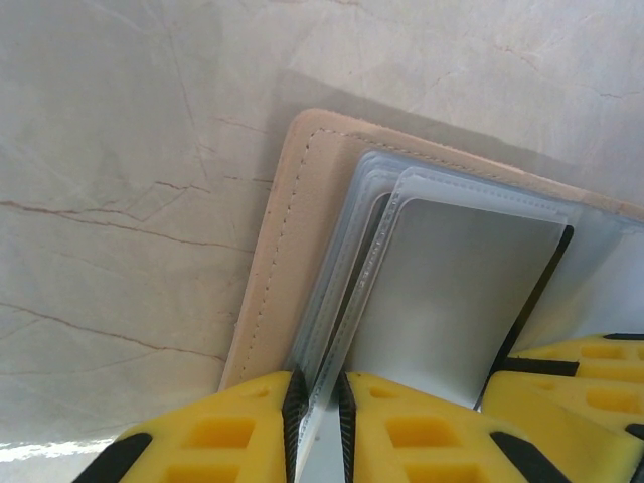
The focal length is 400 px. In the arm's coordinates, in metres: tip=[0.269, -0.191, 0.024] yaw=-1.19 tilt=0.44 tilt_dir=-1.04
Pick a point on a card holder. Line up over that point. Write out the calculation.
Card holder: pixel (277, 262)
Spot straight below the gripper: (311, 380)
Error right in the image: about -0.005 m
Error up in the image: about 0.032 m
Image right, in the arm's axes = (cos(yaw), sin(yaw)) = (cos(-1.19), sin(-1.19)) = (0.372, -0.928)
Image up, in the arm's axes = (-sin(yaw), cos(yaw)) = (0.928, 0.372)
Move = error right * image right + error up * image up = -0.005 * (0.372, -0.928) + 0.032 * (0.928, 0.372) = (0.028, 0.017) m
New position = tip + move = (0.269, -0.191) + (0.028, 0.017) = (0.297, -0.174) m
Distance to move = sqrt(0.028^2 + 0.017^2) = 0.033 m
Lined up to begin with (within 0.02 m)? 0.033 >= 0.02, so no
